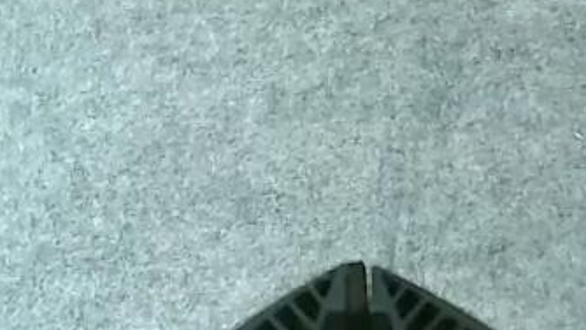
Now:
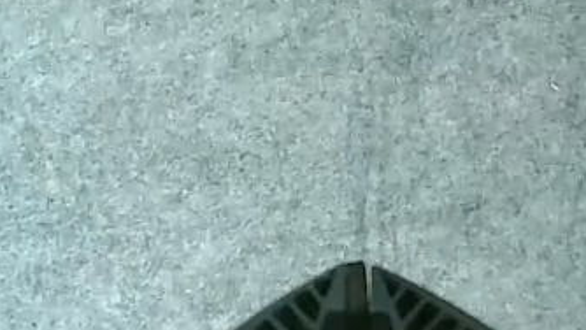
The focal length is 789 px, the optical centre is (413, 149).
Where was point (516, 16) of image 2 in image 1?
[541, 68]
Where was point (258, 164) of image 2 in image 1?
[293, 205]
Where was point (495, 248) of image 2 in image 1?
[520, 289]
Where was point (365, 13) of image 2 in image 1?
[398, 63]
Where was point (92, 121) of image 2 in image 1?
[137, 163]
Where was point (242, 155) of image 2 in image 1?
[279, 196]
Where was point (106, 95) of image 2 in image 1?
[152, 138]
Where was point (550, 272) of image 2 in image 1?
[572, 314]
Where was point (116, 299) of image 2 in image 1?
out of view
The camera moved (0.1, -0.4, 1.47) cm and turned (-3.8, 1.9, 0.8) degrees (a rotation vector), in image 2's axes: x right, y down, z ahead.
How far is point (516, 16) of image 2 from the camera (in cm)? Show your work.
Match in image 1: (541, 68)
Lens distortion: small
Corrected for the turn = (541, 68) rotated by (3.8, -1.9, -0.8) degrees = (514, 14)
Shift in x = 514 - 516 = -2 px, too small to triangulate
Estimated depth ≈ 30.1 cm
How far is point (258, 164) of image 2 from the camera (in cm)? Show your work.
Match in image 1: (293, 205)
Lens distortion: small
Corrected for the turn = (293, 205) rotated by (3.8, -1.9, -0.8) degrees = (267, 155)
Shift in x = 267 - 258 = 9 px, too small to triangulate
Estimated depth ≈ 32.0 cm
